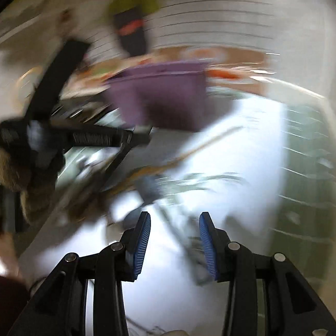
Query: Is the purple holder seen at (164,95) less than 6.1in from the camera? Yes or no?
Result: no
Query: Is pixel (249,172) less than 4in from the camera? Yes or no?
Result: no
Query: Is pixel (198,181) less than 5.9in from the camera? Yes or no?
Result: no
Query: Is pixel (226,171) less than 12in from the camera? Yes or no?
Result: yes
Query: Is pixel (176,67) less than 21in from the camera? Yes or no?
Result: yes
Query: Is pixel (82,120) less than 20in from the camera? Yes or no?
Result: yes
